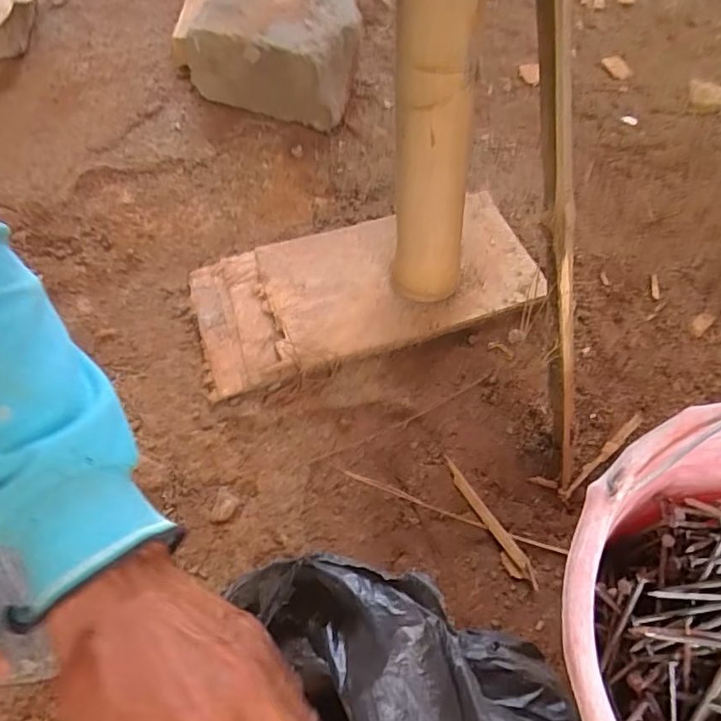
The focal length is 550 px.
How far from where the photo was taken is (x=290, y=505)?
1.526 feet

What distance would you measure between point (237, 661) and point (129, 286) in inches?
18.31

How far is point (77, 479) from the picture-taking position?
9.96 inches

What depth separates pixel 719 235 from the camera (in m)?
0.595

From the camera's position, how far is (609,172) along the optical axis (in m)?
0.658

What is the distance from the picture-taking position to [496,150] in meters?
0.687

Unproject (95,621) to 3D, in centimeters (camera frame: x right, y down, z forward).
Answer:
(-11.3, 11.2, 23.6)

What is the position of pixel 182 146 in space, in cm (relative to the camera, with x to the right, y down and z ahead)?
(-22.5, -27.0, 69.8)

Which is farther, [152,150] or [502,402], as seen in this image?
[152,150]

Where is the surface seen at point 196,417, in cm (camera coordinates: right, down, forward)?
(-15.1, 5.3, 51.0)

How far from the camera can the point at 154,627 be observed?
239 millimetres

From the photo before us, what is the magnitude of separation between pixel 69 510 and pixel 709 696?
13.34 inches

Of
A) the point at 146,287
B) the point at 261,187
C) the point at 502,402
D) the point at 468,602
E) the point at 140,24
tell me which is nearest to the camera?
the point at 468,602

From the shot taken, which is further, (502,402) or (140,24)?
(140,24)

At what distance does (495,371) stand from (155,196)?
1.480 ft

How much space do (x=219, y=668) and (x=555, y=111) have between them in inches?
13.36

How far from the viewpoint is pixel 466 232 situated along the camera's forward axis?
1.981ft

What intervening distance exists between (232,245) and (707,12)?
803mm

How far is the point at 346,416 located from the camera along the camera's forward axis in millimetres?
509

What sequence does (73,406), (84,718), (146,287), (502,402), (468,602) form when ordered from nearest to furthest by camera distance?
1. (84,718)
2. (73,406)
3. (468,602)
4. (502,402)
5. (146,287)

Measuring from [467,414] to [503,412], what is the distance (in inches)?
1.25

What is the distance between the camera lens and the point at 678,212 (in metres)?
0.617

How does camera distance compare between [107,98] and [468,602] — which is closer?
[468,602]
